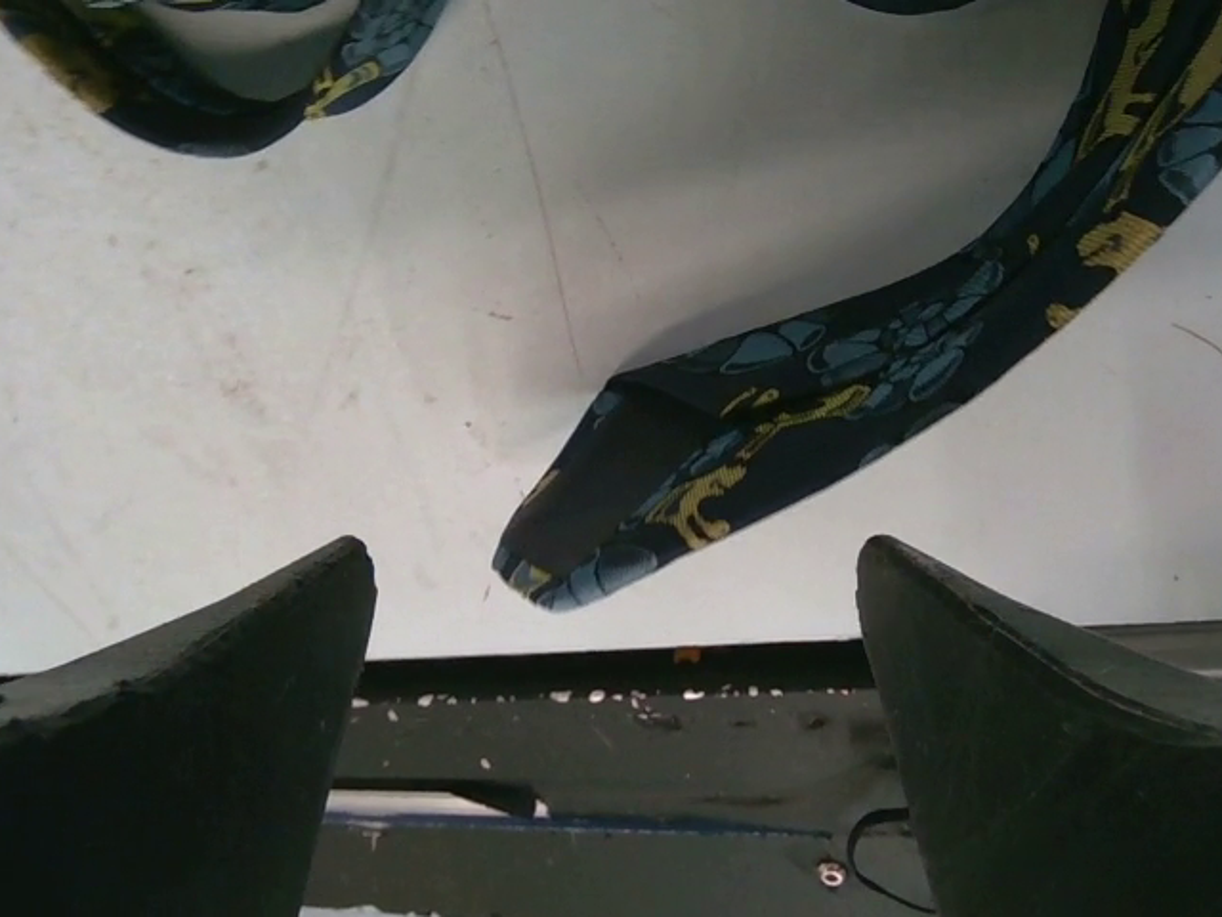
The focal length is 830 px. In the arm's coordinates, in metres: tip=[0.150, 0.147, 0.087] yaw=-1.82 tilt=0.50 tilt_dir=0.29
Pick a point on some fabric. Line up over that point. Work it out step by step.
Fabric: at (730, 428)
Spot straight below the gripper: (641, 502)
Gap right in the picture ≈ 0.015 m
Gap up in the picture ≈ 0.010 m
Picture right, in the arm's axes = (cos(yaw), sin(yaw)) = (cos(-1.82), sin(-1.82)) = (-0.247, -0.969)
Picture up, in the arm's axes = (-sin(yaw), cos(yaw)) = (0.969, -0.247)
Move = gap right × picture right + gap up × picture up = 0.015 × (-0.247, -0.969) + 0.010 × (0.969, -0.247) = (0.006, -0.017) m
Target = tip + move = (0.150, 0.147) + (0.006, -0.017) = (0.156, 0.130) m
Length of the move = √(0.006² + (-0.017)²) = 0.018 m
Lined up already (within 0.02 m)? 0.018 < 0.02, so yes
